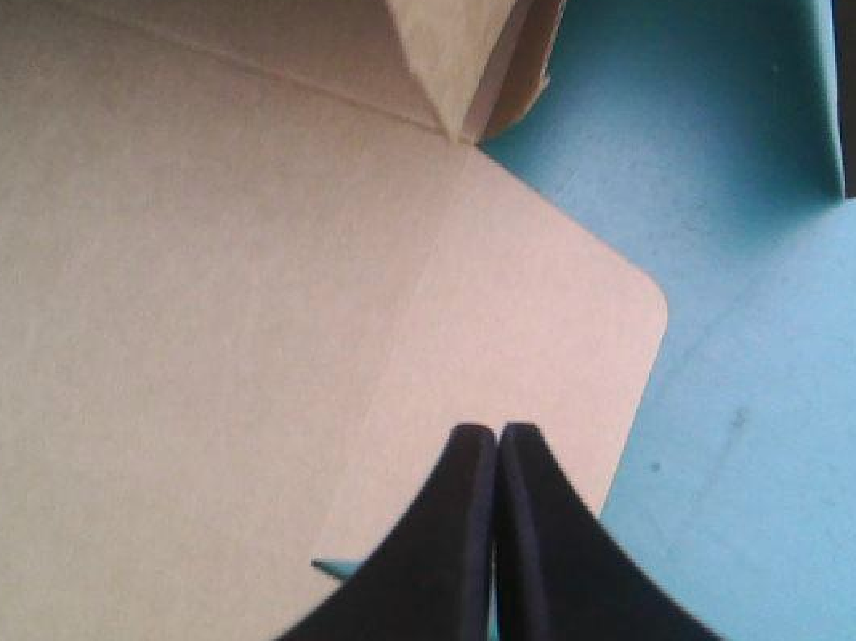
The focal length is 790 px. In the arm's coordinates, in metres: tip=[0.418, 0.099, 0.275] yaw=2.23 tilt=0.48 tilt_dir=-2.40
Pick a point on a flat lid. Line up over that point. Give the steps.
Flat lid: at (217, 244)
Going straight down, the gripper lands at: (507, 412)
Gap right in the image ≈ -0.119 m
Gap up in the image ≈ 0.065 m
Image right, in the arm's axes = (cos(yaw), sin(yaw)) = (cos(2.23), sin(2.23)) = (-0.612, 0.790)
Image up, in the arm's axes = (-sin(yaw), cos(yaw)) = (-0.790, -0.612)
Move = gap right · image right + gap up · image up = -0.119 · (-0.612, 0.790) + 0.065 · (-0.790, -0.612) = (0.021, -0.134) m
Goal = tip + move = (0.418, 0.099) + (0.021, -0.134) = (0.439, -0.035) m
Length of the move = √(0.021² + (-0.134)²) = 0.136 m
Lined up before moving (within 0.02 m)? 0.136 ≥ 0.02, so no
